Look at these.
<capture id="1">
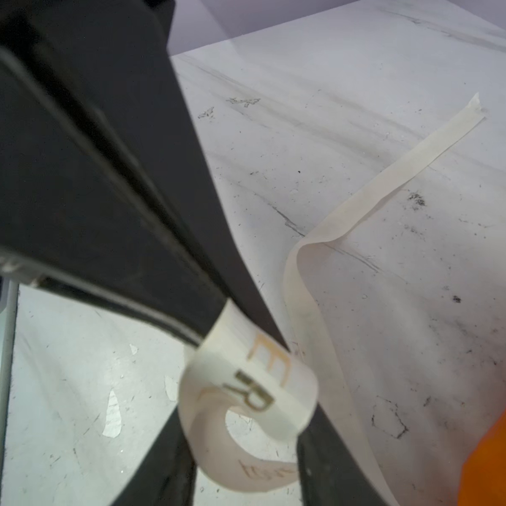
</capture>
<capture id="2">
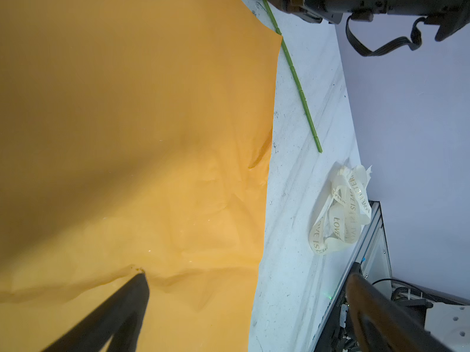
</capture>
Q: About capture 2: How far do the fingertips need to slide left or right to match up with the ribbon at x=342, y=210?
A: Close to 16.6 centimetres right.
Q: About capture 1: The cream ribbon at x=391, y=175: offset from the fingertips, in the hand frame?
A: Head 16.3 centimetres right, 1.2 centimetres up and 24.1 centimetres forward.
